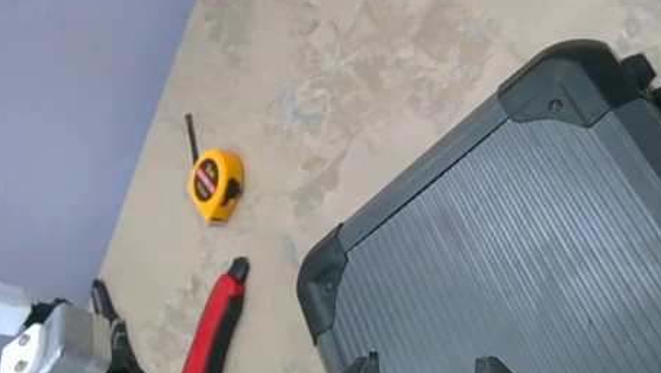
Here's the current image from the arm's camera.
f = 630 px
Question: Work out how far the ribbed lid at (565, 266) is from the camera's viewpoint. Answer in m.
Answer: 0.246 meters

Question: Pixel (551, 222) — depth? Answer in m.
Answer: 0.254 meters

Question: distance camera pixel (587, 327)
Answer in m.
Answer: 0.236 meters

Question: Which lies at the greater depth: pixel (632, 365) or pixel (339, 193)?
Answer: pixel (339, 193)

Question: More than 0.58 meters between the camera and pixel (39, 231)?
Answer: yes

Question: depth from camera for pixel (512, 357)
Answer in m.
Answer: 0.258 meters

Question: If you stretched a string from the ribbed lid at (565, 266) straight to pixel (587, 327), how long would it be? Answer in m.
Answer: 0.026 meters

